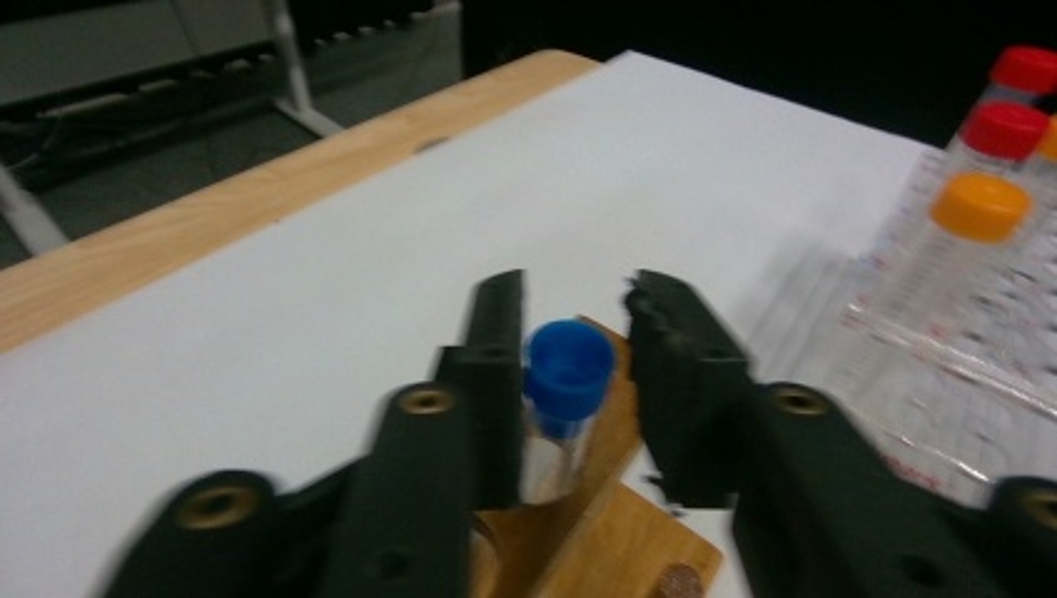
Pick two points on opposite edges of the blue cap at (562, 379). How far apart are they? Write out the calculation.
Physical span ≈ 1.9 cm
Endpoints: (545, 433), (582, 322)
Span in the image = √((582 − 545)² + (433 − 322)²) = 117 px
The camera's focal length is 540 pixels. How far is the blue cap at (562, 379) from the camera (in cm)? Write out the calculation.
Depth = focal length × physical span ÷ span in the image = 540 × 1.9 ÷ 117 = 8.8 cm
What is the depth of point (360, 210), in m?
0.330
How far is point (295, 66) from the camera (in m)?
1.554
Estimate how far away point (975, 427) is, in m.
0.202
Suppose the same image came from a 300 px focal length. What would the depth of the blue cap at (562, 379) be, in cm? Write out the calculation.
Depth = focal length × physical span ÷ span in the image = 300 × 1.9 ÷ 117 = 4.9 cm
